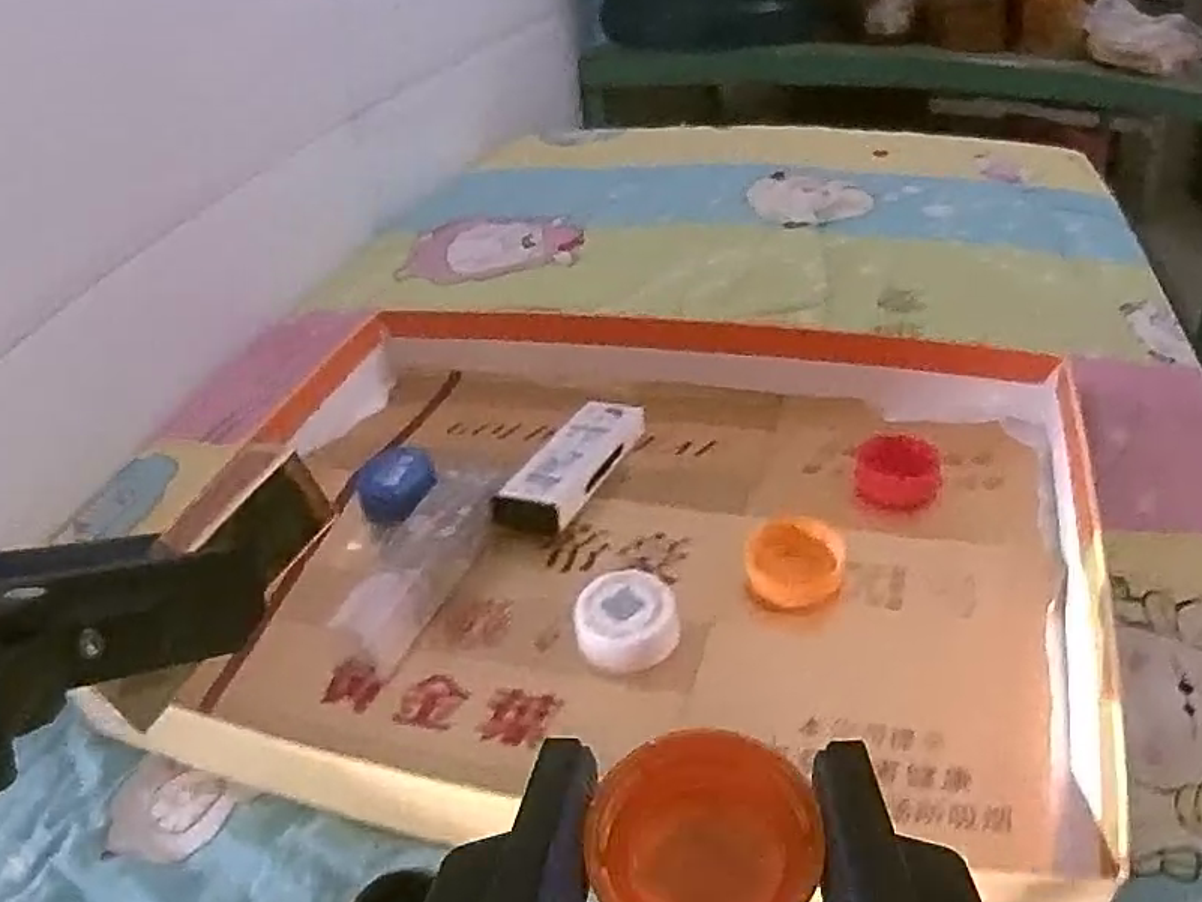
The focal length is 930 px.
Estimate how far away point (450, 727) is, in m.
0.250
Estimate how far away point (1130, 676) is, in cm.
25.4
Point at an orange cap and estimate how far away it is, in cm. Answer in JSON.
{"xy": [707, 844], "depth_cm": 11.3}
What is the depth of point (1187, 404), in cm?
37.1
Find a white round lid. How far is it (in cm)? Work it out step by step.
Location: (623, 613)
Edges: (574, 630), (678, 613)
Span in pixels = √((678 - 574)² + (630 - 613)²) = 105 px
True span ≈ 3.0 cm
Distance from the camera = focal length · true span / span in pixels = 930 · 3.0 / 105 = 26.6 cm
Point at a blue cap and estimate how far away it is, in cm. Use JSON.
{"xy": [398, 478], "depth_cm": 31.1}
